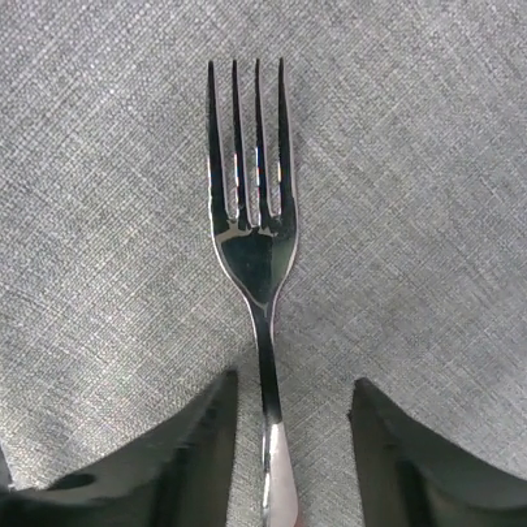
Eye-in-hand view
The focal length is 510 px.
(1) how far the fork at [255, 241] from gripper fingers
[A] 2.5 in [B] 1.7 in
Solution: B
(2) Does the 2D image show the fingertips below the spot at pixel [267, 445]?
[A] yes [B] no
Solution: B
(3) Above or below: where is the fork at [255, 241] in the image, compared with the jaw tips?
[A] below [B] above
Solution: B
